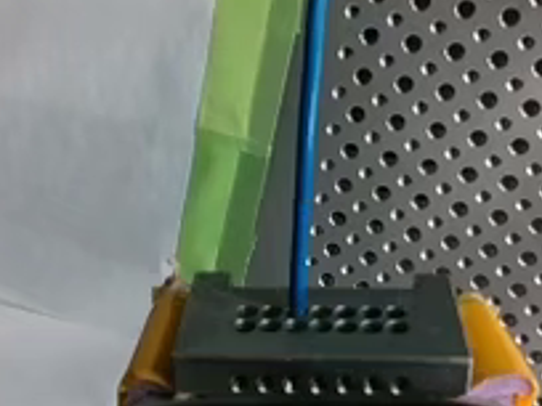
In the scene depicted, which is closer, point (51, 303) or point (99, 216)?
point (99, 216)

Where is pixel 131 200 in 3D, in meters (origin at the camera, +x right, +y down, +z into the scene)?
(-0.077, -0.001, 0.449)

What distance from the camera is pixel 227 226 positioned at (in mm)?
438

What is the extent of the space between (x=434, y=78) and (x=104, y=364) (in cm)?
27.8

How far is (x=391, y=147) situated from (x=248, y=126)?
7.3 centimetres

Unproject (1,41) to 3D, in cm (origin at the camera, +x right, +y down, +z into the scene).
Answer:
(-14.0, -8.4, 42.4)

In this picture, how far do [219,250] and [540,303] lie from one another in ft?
0.578

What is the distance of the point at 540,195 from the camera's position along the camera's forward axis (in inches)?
15.34

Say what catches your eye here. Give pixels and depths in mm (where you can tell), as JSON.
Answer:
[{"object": "green tape", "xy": [243, 59], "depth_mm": 391}, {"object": "connector", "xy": [322, 325]}]

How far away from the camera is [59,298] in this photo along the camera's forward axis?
498 millimetres

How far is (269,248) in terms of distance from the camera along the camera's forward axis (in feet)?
1.441

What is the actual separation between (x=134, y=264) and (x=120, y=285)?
0.063 ft

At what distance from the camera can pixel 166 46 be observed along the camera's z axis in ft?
1.305

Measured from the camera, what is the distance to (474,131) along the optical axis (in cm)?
38.2

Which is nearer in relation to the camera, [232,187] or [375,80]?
[375,80]

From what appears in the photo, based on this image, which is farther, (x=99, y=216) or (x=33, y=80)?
(x=99, y=216)

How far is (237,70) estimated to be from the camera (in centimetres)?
39.4

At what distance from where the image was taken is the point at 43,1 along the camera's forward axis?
1.327 ft
